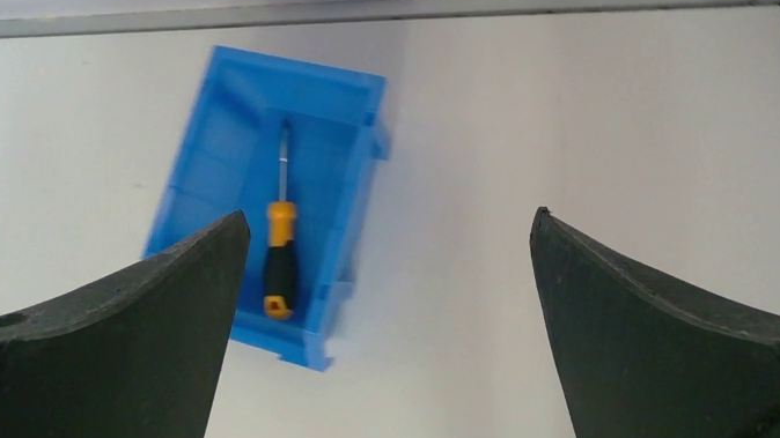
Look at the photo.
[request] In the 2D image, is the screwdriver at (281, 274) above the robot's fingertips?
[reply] No.
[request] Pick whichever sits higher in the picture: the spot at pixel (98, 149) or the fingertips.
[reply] The spot at pixel (98, 149) is higher in the picture.
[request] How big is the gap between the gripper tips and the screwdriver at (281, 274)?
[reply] That's about 0.326 metres.
